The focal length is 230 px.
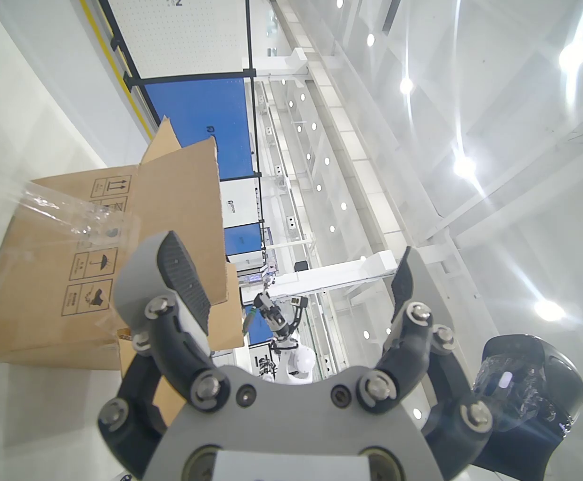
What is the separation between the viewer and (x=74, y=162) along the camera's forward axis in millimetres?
392

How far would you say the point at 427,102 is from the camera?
14.308 feet

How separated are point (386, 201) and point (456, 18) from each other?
3653 mm

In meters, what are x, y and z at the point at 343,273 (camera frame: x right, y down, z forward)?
(1.300, 0.812, 5.627)

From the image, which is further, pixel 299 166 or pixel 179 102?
pixel 299 166

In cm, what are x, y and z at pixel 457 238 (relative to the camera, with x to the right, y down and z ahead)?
(333.2, -4.4, 438.2)

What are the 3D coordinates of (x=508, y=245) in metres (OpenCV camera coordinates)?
(3.659, 0.094, 3.570)

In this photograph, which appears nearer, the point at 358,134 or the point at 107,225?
the point at 107,225

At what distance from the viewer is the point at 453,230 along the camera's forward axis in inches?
177.90

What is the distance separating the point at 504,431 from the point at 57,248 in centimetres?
72.6

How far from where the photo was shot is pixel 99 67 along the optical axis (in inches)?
59.55

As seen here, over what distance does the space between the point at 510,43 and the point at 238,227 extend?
5.359 metres

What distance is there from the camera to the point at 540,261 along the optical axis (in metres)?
3.168

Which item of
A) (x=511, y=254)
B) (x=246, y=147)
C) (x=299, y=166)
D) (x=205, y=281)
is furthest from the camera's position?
(x=299, y=166)

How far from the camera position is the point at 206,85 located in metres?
2.079

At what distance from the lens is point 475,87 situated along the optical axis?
3533mm

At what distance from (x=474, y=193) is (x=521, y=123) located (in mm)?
1294

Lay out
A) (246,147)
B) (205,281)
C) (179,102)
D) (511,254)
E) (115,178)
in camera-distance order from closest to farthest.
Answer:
(205,281) → (115,178) → (179,102) → (246,147) → (511,254)

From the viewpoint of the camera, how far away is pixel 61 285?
0.748 feet

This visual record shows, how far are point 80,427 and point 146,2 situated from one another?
244.0 cm

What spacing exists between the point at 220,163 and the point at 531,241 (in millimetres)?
4835

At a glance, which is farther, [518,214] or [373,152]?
[373,152]

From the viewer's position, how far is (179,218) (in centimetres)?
26.3
